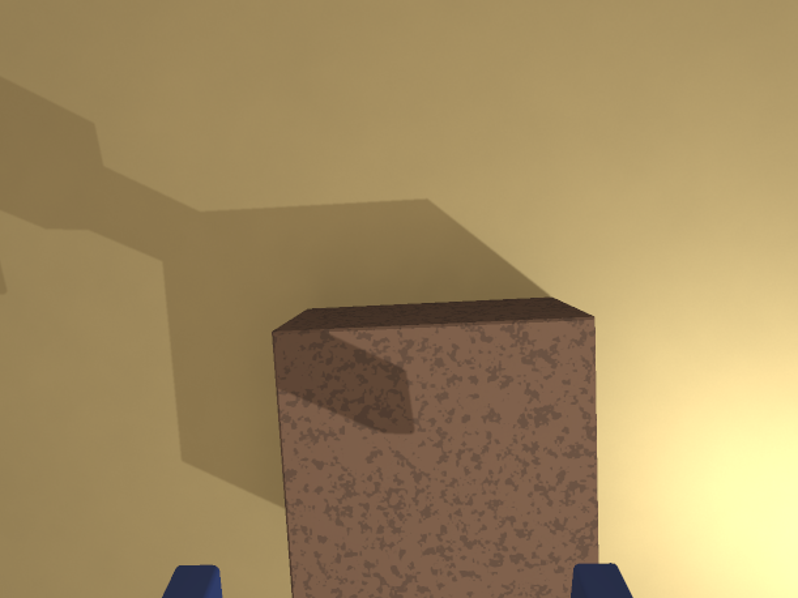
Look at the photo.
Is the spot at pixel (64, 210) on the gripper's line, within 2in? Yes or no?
no
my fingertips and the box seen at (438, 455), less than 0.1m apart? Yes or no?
yes
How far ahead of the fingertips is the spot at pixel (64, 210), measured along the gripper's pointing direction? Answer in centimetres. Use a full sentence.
For the fingertips to be even with the spot at pixel (64, 210), the arm must advance 13.5cm.
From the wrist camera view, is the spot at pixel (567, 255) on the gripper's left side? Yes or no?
no
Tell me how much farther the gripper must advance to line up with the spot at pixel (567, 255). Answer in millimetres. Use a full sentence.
In the gripper's forward direction, the gap from the tips to the spot at pixel (567, 255) measures 123mm.
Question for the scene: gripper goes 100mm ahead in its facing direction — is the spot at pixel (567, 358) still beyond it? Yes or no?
no
